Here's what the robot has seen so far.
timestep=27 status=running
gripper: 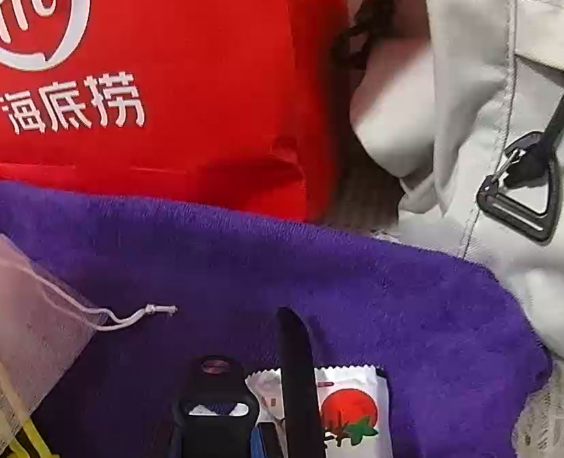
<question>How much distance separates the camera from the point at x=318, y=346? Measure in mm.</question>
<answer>Approximately 170 millimetres.</answer>
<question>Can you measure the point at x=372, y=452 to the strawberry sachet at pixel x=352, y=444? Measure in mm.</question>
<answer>Approximately 9 millimetres.</answer>
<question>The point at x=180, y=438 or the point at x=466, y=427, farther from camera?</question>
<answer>The point at x=466, y=427.</answer>
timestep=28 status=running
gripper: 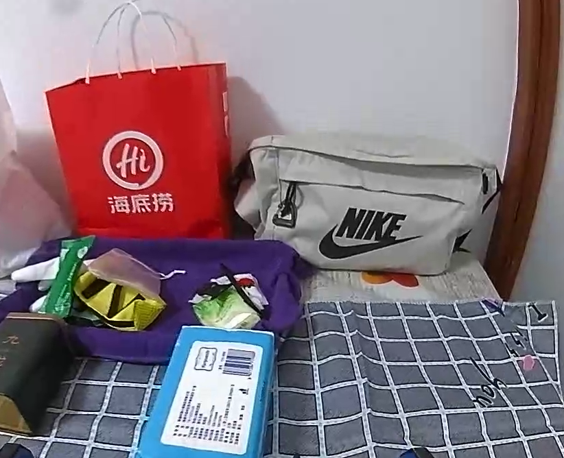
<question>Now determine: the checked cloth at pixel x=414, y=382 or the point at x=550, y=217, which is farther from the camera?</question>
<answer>The point at x=550, y=217.</answer>
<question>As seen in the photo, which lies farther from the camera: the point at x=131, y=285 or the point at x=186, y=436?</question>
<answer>The point at x=131, y=285.</answer>
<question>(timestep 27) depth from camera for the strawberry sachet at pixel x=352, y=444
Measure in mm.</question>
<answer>Approximately 139 millimetres.</answer>
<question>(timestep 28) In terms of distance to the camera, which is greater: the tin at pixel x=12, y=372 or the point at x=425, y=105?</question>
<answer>The point at x=425, y=105.</answer>
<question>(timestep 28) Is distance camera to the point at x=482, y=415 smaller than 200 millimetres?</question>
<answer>No.</answer>
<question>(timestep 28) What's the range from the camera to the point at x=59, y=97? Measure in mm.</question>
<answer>Approximately 506 millimetres.</answer>
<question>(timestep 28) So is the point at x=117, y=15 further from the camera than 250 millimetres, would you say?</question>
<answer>Yes.</answer>
